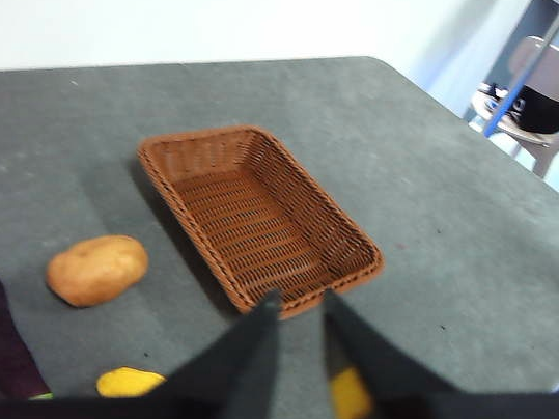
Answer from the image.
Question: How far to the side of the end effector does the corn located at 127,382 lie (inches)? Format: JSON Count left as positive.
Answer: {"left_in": 5.6}

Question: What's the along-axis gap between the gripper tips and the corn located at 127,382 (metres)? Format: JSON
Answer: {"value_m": 0.200}

